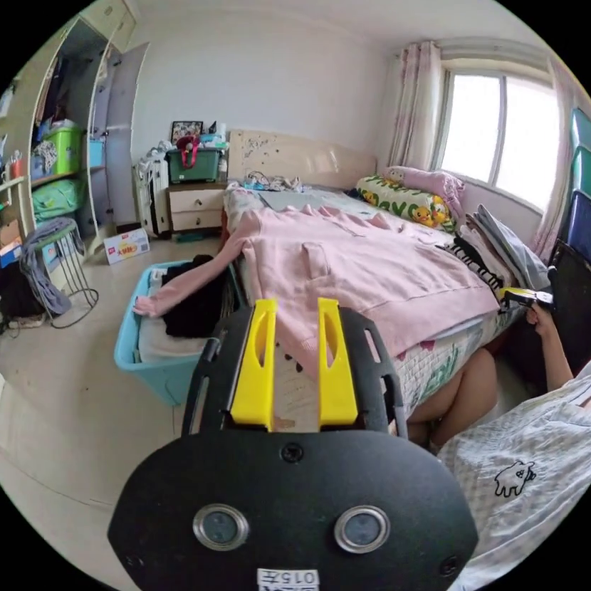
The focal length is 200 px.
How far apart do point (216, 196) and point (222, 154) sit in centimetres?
93.6

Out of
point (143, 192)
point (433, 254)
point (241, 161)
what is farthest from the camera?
point (241, 161)

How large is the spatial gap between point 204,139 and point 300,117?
1.936 meters

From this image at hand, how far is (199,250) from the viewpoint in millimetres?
2527

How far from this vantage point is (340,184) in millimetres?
3951

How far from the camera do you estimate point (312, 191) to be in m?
3.129

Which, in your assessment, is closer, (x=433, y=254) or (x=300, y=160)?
(x=433, y=254)

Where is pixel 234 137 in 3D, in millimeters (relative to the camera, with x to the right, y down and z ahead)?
(-1107, -2862, 2840)

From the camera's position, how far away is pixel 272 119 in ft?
9.457

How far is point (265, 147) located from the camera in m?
3.126

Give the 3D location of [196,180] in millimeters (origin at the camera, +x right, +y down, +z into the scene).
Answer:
(-1628, -1876, 2713)

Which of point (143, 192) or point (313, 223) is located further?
point (143, 192)

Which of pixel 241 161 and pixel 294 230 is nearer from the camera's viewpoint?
pixel 294 230

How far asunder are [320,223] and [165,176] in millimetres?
2805

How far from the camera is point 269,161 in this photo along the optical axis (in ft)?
10.799

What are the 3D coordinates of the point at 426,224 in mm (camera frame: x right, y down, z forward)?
(1870, -1006, 2375)

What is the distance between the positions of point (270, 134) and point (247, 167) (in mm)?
804

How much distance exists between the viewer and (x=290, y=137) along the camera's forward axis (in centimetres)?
315.8

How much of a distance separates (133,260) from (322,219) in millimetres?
2579

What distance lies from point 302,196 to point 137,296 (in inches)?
87.22

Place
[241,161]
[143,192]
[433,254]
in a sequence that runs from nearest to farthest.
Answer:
1. [433,254]
2. [143,192]
3. [241,161]

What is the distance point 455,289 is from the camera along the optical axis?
65.0 cm

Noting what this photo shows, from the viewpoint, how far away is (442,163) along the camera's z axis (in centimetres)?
275.2
